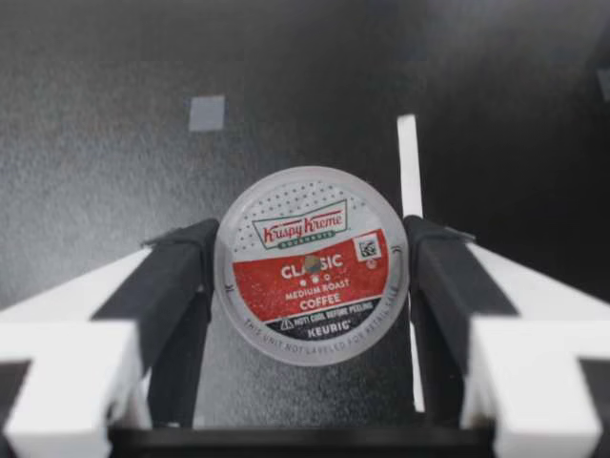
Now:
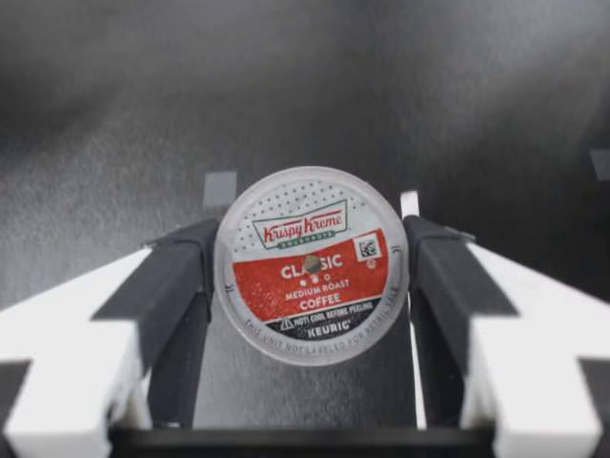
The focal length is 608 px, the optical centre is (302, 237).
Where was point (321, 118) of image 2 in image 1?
[313, 39]
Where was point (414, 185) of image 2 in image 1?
[411, 110]
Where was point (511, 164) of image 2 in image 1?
[513, 85]
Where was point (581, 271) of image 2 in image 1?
[585, 195]
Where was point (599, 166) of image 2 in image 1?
[605, 86]
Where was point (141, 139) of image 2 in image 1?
[123, 63]
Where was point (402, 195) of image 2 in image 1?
[398, 118]
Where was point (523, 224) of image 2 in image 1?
[525, 147]
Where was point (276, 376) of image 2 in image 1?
hidden
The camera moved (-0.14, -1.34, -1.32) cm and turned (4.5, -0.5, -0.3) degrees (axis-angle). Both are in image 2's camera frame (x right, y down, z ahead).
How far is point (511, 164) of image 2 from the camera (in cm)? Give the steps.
Match in image 1: (513, 85)
Lens distortion: small
Corrected for the turn = (513, 85) rotated by (-4.5, 0.5, 0.3) degrees = (516, 136)
Parallax in y = 136 - 164 = -28 px
Pixels from centre = 136 - 237 = -101 px
Depth = (focal length × move down - pixels from centre × move ahead) / parallax = (608 × (-1.34) - (-101) × (-1.32)) / (-28) = (-814.72 - 133.32) / (-28) = -948.04 / (-28) = 33.9 cm
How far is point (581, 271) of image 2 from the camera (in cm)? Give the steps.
Match in image 1: (585, 195)
Lens distortion: small
Corrected for the turn = (585, 195) rotated by (-4.5, 0.5, 0.3) degrees = (591, 244)
Parallax in y = 244 - 271 = -27 px
Pixels from centre = 244 - 237 = 7 px
Depth = (focal length × move down - pixels from centre × move ahead) / parallax = (608 × (-1.34) - 7 × (-1.32)) / (-27) = (-814.72 - (-9.24)) / (-27) = -805.48 / (-27) = 29.8 cm
